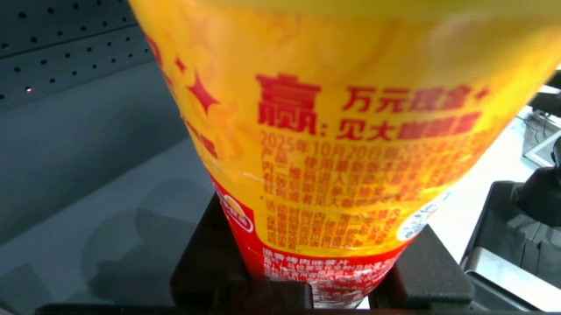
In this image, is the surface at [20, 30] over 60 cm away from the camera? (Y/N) N.
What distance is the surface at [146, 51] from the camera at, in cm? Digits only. 40.5
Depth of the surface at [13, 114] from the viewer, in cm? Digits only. 30.5
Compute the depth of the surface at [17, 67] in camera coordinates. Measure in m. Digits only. 0.301
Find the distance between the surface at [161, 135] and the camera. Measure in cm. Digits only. 33.7
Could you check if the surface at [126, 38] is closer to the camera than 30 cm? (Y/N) N.
